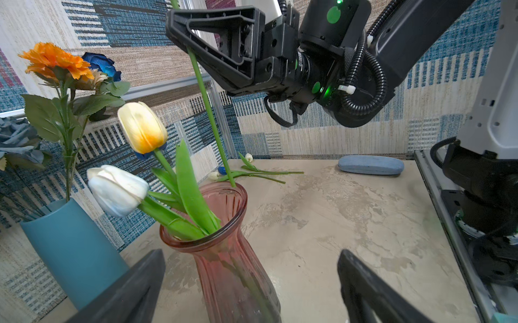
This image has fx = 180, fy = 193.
Query: For which would a laser rangefinder at the camera measure a longer light flight time: the white tulip at <119, 190> or the blue vase at <85, 264>?
Result: the blue vase
Query: With a dark bar growing down from the image's top, would the blue vase at <85, 264> stay uncovered longer than the big green leaf at <42, 113>?
Result: yes
